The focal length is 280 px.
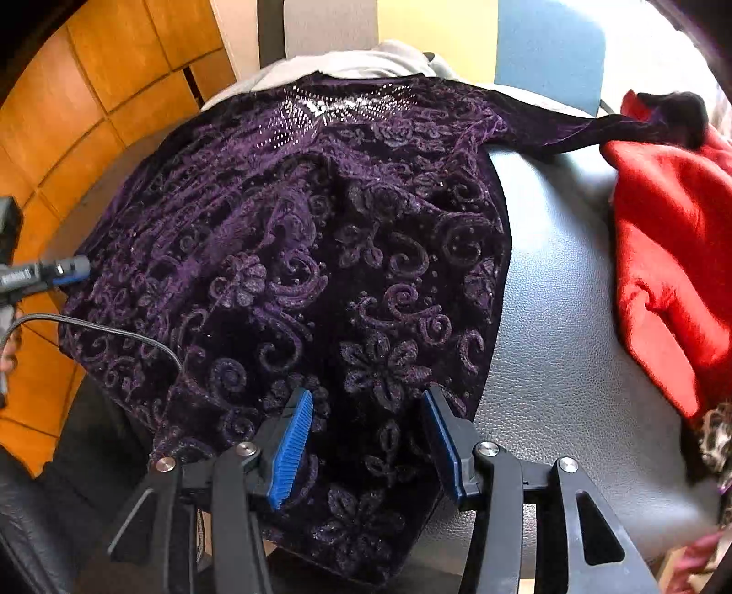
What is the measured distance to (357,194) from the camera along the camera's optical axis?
15.9 centimetres

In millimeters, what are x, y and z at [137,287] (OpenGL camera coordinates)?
(-194, 27, -180)

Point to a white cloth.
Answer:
[357,64]

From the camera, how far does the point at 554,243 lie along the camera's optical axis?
177 millimetres

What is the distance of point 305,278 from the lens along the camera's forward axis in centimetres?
14.7

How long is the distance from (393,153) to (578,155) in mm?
263

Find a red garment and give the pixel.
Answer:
(664, 238)

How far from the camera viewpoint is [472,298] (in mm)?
133

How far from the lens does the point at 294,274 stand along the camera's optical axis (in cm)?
14.8

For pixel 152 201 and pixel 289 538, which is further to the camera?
pixel 152 201

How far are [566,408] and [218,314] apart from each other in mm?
204

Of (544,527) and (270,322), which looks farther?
(270,322)

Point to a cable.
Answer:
[92,326]

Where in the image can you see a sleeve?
(572, 124)

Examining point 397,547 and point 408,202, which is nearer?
point 397,547

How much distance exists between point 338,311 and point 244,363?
2.15 inches

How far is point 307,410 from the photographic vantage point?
112 mm

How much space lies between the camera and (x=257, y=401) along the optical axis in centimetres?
12.6

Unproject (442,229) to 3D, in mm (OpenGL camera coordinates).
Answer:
(42, 49, -144)

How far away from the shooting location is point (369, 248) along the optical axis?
0.149 metres

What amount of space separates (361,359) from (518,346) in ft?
0.313
